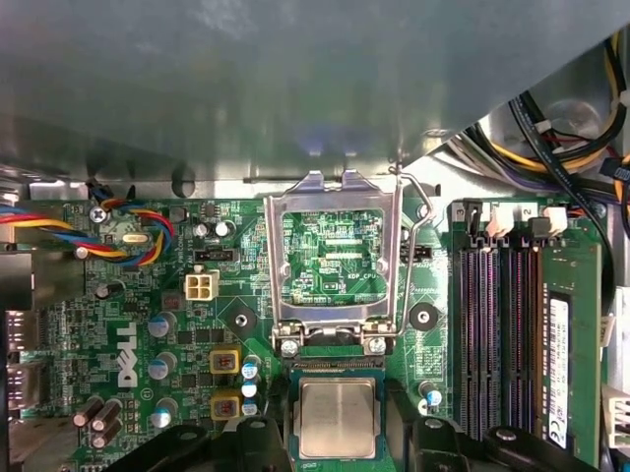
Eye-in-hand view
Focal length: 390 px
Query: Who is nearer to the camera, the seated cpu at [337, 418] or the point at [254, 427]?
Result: point at [254, 427]
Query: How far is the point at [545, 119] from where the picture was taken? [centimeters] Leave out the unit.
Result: 16.7
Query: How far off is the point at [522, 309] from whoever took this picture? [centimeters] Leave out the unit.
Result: 15.7
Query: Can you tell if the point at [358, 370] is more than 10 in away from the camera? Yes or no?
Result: no
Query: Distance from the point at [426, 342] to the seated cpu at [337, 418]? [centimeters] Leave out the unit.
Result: 4.8
